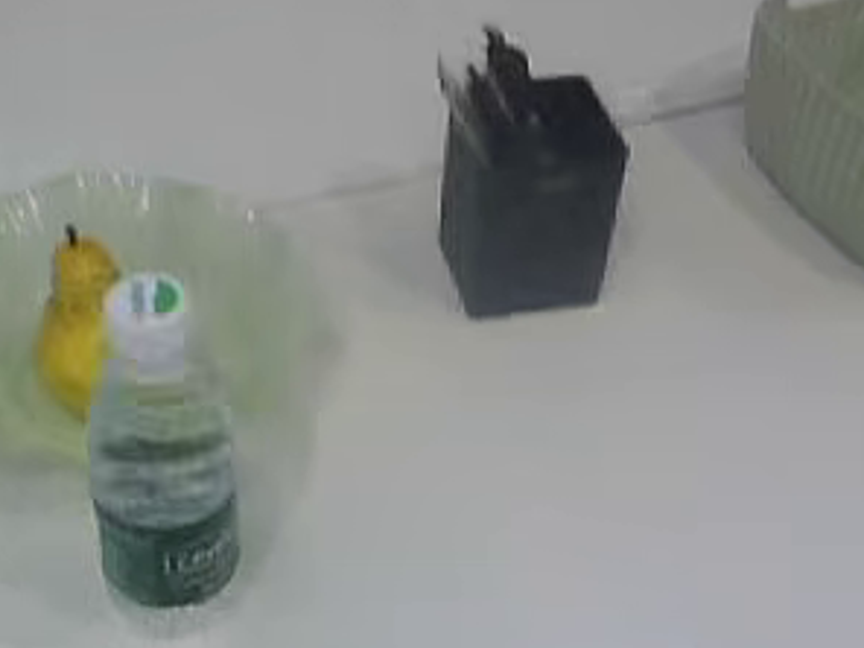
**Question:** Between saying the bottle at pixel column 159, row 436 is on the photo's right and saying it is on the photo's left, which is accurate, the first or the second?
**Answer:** the second

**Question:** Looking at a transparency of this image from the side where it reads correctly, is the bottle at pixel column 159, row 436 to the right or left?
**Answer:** left

